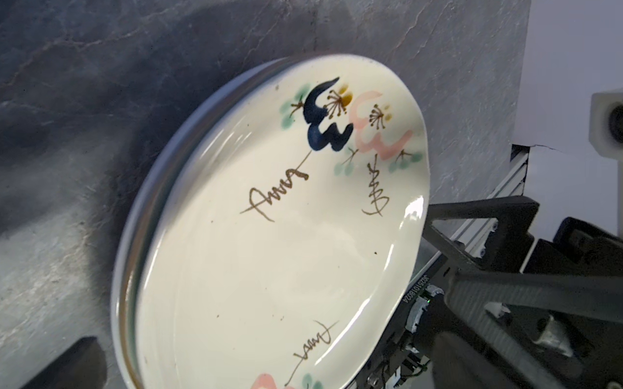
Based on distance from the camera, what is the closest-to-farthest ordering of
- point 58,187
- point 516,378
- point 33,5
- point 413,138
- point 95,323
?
point 33,5 < point 58,187 < point 95,323 < point 516,378 < point 413,138

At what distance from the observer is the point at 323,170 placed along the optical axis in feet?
0.595

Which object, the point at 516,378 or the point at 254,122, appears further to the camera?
the point at 516,378

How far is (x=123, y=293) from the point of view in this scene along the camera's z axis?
0.112 meters

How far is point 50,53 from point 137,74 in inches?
1.20

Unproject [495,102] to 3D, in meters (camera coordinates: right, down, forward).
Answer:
(0.205, -0.100, 0.408)

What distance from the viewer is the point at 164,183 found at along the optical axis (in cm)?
11.1

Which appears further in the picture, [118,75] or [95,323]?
[95,323]

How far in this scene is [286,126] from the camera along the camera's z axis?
5.89 inches

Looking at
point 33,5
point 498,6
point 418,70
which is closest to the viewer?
point 33,5

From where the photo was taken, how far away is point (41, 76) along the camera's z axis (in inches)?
3.95

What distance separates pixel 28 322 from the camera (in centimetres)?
11.9

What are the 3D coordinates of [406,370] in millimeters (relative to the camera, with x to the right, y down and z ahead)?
(108, 195, 434)

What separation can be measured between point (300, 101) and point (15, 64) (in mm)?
108

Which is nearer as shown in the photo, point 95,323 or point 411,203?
point 95,323

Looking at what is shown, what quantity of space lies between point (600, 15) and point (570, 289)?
393 millimetres

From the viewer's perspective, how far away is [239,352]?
17.6 cm

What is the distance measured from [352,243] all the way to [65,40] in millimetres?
182

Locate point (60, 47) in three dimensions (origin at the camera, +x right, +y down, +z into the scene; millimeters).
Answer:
(-89, -49, 102)

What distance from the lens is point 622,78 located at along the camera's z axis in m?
0.424

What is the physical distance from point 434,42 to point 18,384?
32.6 cm

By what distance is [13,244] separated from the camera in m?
0.108

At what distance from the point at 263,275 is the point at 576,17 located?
457mm
